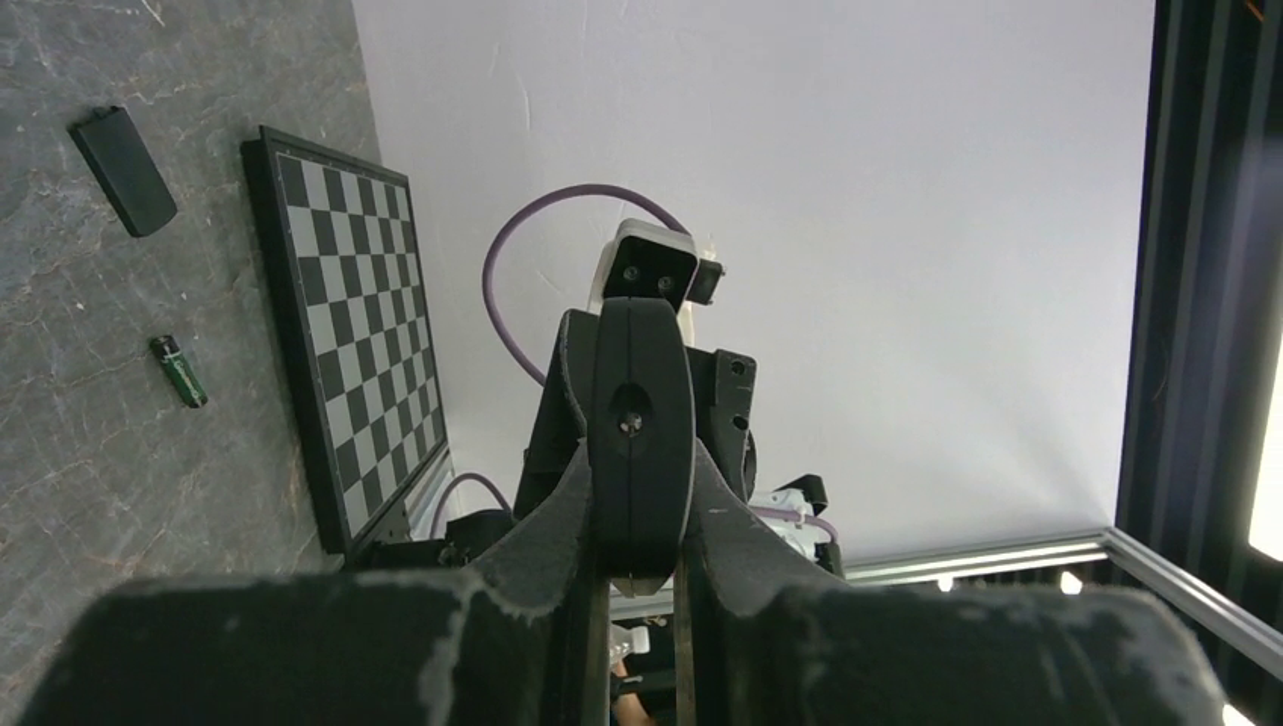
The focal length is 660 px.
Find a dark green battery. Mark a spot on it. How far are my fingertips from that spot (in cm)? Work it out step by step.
Where the fingertips would meet: pixel (643, 447), depth: about 14.9 cm
Dark green battery: pixel (167, 351), depth: about 33.8 cm
Ahead = object depth - fingertip depth = 33.8 - 14.9 = 18.9 cm
Right of the fingertips: about -25.1 cm
Down from the fingertips: about -2.6 cm
Total distance = sqrt(ahead^2 + right^2 + down^2) = sqrt(18.9^2 + (-25.1)^2 + (-2.6)^2) = 31.5 cm
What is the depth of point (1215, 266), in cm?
191.8
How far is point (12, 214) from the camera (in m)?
0.266
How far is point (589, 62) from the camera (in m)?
0.743
